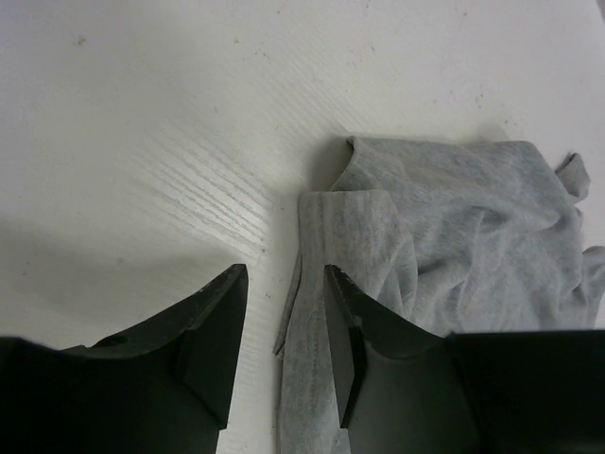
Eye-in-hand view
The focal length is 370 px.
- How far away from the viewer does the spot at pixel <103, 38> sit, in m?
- About 0.145 m from the camera.
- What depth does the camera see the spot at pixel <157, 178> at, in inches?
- About 6.3 in.
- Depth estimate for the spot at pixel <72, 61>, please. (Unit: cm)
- 14.0 cm from the camera.
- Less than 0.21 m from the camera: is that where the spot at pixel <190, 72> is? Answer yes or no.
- yes
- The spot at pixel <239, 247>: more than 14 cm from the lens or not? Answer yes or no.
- yes
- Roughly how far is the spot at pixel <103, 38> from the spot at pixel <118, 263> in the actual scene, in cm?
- The distance is about 9.1 cm.
